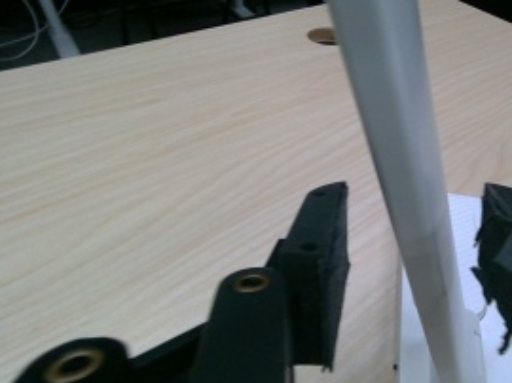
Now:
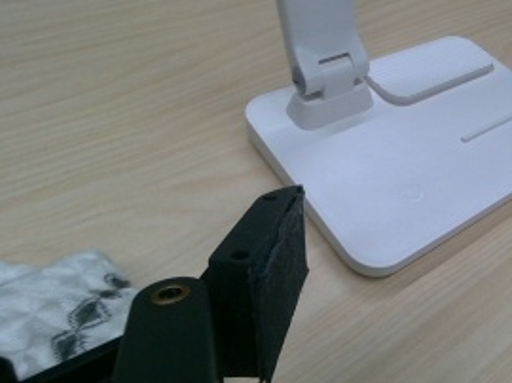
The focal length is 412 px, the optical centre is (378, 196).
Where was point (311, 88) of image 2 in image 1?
hidden
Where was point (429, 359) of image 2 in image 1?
out of view
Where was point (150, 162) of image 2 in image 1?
hidden
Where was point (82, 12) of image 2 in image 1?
[37, 164]
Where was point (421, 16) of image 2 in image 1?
hidden
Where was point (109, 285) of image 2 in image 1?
out of view
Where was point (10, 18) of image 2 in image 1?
out of view
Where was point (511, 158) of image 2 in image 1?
[483, 323]
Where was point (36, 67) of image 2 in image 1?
out of view
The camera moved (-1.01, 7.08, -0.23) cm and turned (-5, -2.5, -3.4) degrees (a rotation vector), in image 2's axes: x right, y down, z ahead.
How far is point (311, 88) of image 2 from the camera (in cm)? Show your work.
Match in image 1: hidden, so can't triangulate
Depth ≈ 19.9 cm
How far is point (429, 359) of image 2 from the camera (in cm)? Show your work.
Match in image 1: out of view, so can't triangulate
Depth ≈ 15.8 cm
